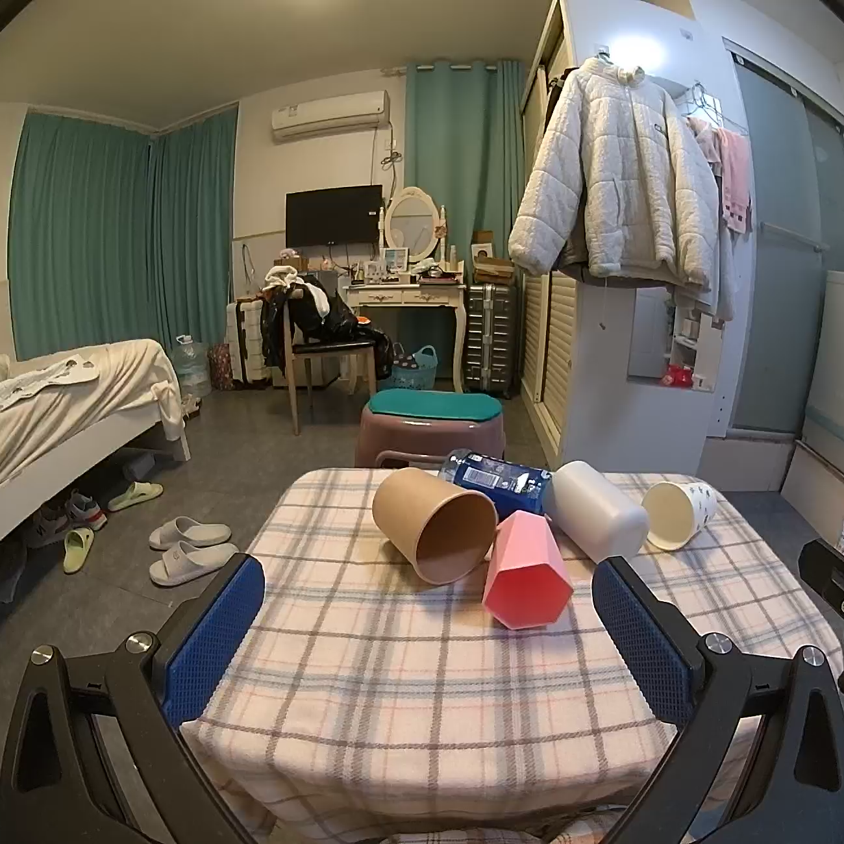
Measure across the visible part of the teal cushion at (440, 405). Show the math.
Real size ≈ 30.5 cm
Edges: (370, 401), (501, 409)
Size in pixels = √((501 - 370)² + (409 - 401)²) = 131 px
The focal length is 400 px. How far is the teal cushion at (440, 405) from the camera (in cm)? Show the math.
Depth = focal length · real size / size in pixels = 400 · 30.5 / 131 = 93.1 cm
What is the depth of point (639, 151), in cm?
80.5
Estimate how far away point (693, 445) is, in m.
1.31
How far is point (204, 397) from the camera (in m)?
2.56
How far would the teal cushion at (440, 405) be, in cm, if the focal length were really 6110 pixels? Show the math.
Depth = focal length · real size / size in pixels = 6110 · 30.5 / 131 = 1422.6 cm
